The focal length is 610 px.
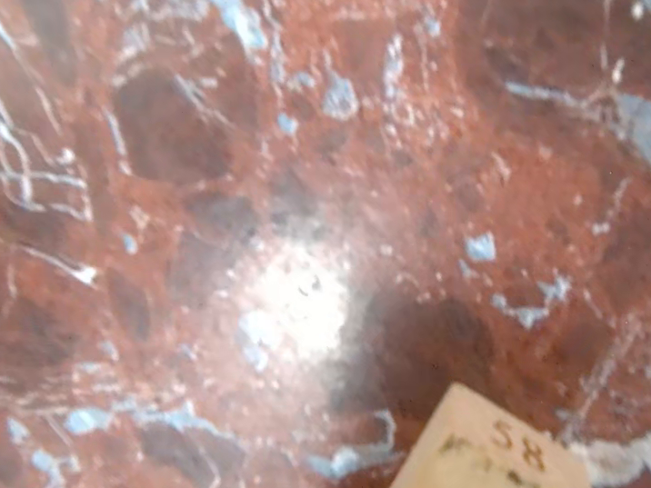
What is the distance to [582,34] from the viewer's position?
3.24 inches

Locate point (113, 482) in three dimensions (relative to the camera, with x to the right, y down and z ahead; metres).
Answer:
(-0.035, 0.039, 0.117)

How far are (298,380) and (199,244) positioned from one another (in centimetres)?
2.6

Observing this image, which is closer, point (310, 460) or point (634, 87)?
point (634, 87)

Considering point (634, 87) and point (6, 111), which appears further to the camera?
point (6, 111)

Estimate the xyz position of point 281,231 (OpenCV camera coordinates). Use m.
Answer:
(-0.006, -0.002, 0.100)

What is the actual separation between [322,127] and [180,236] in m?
0.029

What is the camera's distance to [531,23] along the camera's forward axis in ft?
0.275

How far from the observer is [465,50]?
0.287 ft

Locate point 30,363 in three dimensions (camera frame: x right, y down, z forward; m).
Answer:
(-0.048, 0.019, 0.117)

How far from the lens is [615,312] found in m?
0.088

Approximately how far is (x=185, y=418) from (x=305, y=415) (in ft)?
0.068

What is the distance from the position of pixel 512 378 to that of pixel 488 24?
0.051m

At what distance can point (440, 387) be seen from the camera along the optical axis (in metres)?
0.098

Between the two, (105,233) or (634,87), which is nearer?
(634,87)

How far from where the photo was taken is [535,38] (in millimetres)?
84

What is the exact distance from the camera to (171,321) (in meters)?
0.108

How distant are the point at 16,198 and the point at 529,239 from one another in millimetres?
82

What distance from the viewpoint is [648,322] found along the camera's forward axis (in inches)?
3.42

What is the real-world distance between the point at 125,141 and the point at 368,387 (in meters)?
0.053

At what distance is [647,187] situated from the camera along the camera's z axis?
0.083 meters
